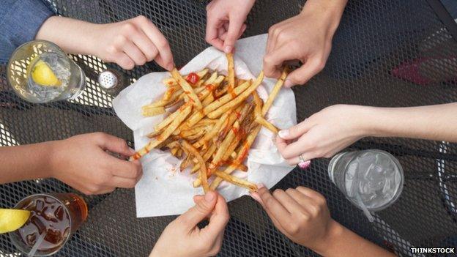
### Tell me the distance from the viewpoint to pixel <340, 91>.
1.003 metres

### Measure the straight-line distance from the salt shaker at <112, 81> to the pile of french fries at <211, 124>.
0.172 metres

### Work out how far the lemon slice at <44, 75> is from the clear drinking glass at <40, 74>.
0.006 metres

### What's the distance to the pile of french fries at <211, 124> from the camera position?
0.973 metres

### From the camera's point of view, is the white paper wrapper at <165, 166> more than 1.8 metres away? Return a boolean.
false

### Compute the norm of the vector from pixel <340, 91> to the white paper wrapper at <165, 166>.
0.308 metres

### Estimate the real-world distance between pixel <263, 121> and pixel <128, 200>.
0.254 metres

